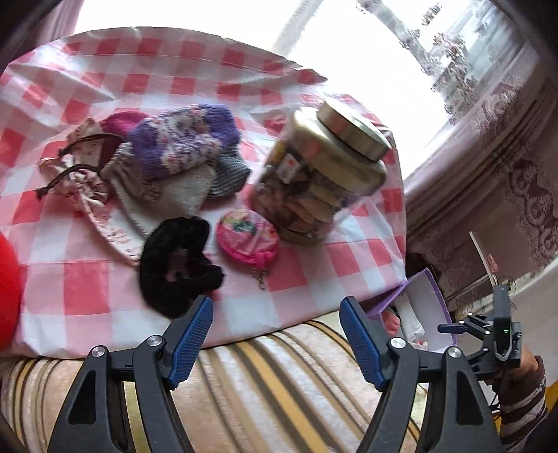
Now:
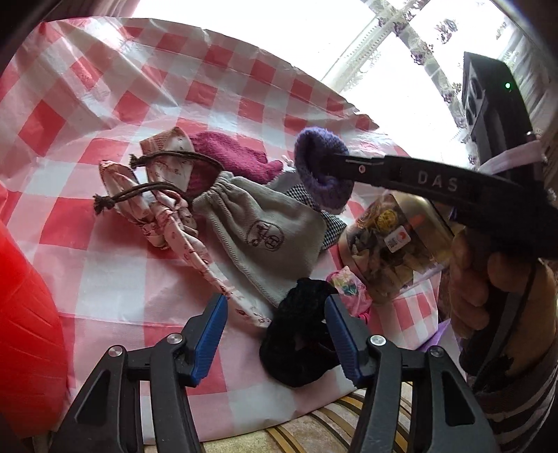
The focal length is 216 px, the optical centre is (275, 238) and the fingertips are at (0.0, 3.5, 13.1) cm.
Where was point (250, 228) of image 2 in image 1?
[140, 185]
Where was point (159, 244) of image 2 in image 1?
[79, 208]
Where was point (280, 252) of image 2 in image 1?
[164, 201]
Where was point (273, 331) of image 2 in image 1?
[142, 266]
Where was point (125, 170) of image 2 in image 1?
[57, 161]
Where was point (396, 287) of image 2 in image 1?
[309, 223]
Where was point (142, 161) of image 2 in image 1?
[66, 151]
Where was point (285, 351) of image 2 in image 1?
[148, 280]
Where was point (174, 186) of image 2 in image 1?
[86, 165]
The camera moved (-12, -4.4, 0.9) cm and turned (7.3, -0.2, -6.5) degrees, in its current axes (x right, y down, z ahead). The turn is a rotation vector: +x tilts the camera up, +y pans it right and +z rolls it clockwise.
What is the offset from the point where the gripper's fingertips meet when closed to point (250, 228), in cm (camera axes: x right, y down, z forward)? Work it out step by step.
Same point in image 1: (140, 185)
Lens distortion: too large to triangulate
Estimated depth ≈ 19.2 cm
Right of the camera = (x - centre x) × depth / focal length = (250 - 275) × 19.2 / 216 = -2.2 cm
Down from the camera = (y - centre y) × depth / focal length = (228 - 238) × 19.2 / 216 = -0.9 cm
From the fingertips = (right, down, depth) - fingertips = (-2.2, -0.9, 19.2) - (0.0, 3.5, 13.1) = (-2.2, -4.4, 6.1) cm
Between the fingers? no
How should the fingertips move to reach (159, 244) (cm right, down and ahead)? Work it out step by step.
Same point in image 1: (79, 208)
Lens distortion: too large to triangulate
Estimated depth ≈ 16.1 cm
Right of the camera ≈ -9.7 cm
Down from the camera ≈ 0.4 cm
From the fingertips = (right, down, depth) - fingertips = (-9.7, 0.4, 16.1) - (0.0, 3.5, 13.1) = (-9.7, -3.1, 3.0) cm
Between the fingers? no
